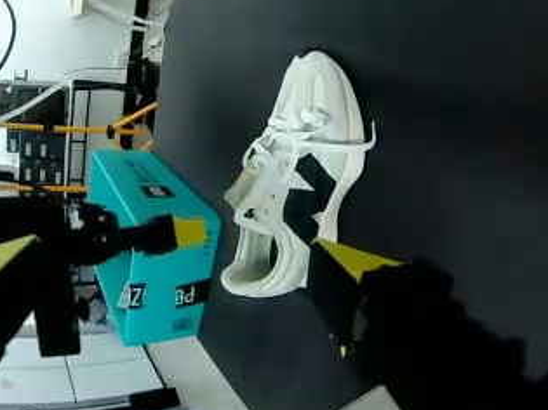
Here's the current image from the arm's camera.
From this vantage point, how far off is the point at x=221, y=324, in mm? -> about 658 millimetres
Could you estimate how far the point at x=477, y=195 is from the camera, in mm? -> about 299 millimetres
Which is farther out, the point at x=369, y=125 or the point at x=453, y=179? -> the point at x=369, y=125
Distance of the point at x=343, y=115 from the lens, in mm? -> about 346 millimetres
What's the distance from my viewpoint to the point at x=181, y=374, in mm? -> about 2679 millimetres
